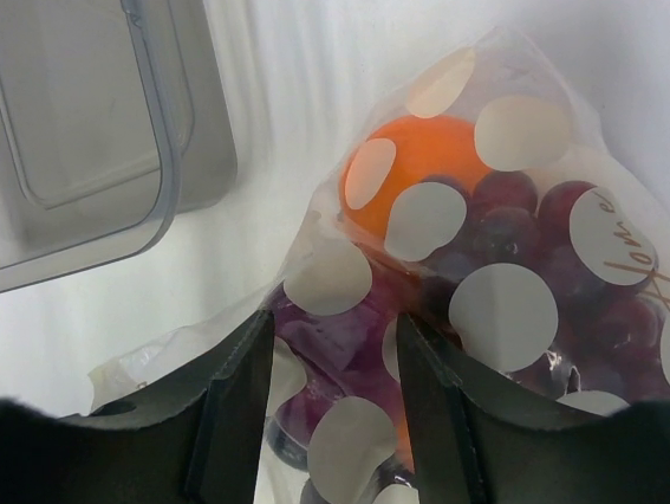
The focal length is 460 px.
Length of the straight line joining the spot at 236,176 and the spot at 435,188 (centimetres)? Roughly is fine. About 17cm.
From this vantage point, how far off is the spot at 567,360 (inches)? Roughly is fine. About 5in.
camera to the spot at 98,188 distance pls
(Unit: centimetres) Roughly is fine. About 34cm.
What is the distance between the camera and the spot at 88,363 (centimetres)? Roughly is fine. About 37cm.
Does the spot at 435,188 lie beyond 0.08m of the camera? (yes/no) Yes.
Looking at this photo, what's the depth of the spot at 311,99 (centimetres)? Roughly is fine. About 26cm.
